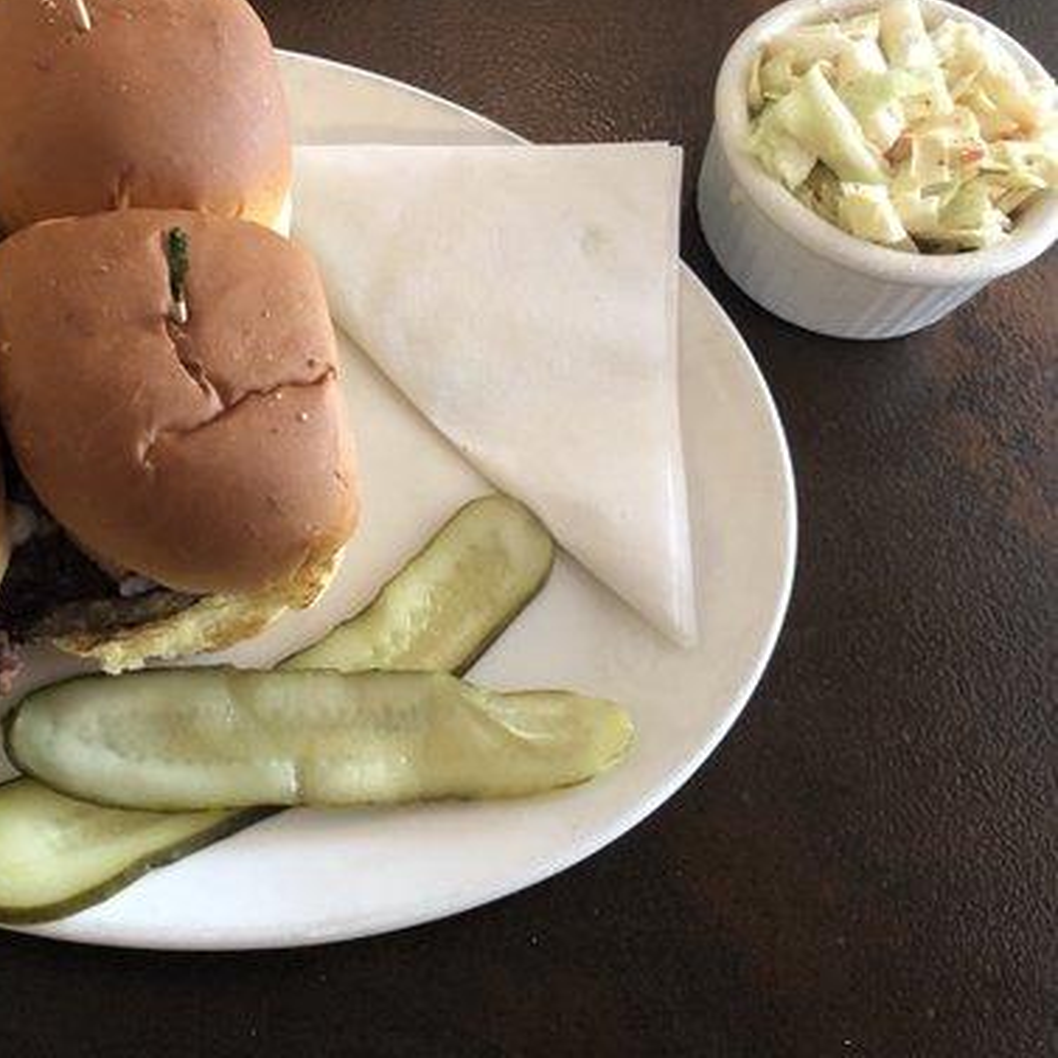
The sliced dill pickle located at <304, 736> — real length?
Maybe 11 cm.
What's the grasp width for the slider sandwich located at <169, 425>?
Best guess: 8 cm.
Determine the physical width of the white ramekin.
Around 8 cm across.
Would the sliced dill pickle located at <304, 736> make it through a 6 cm-wide passage?
Yes
